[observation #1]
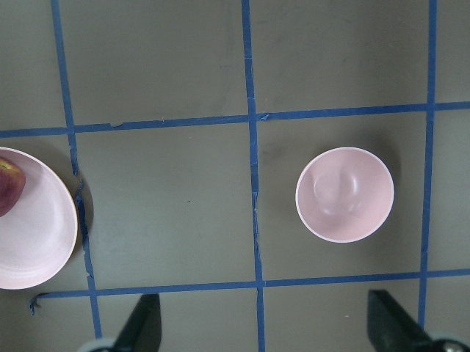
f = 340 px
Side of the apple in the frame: left.
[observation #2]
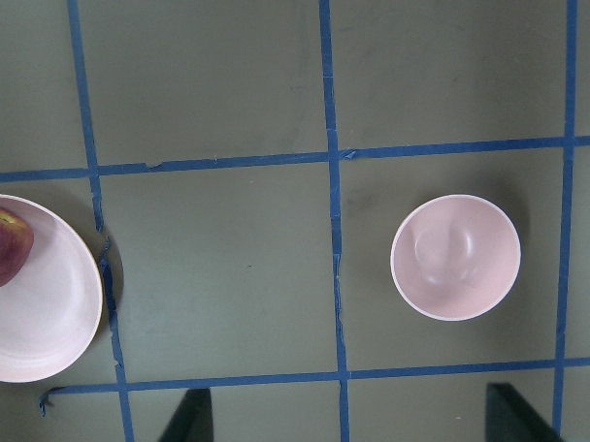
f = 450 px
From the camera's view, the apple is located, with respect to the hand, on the left.
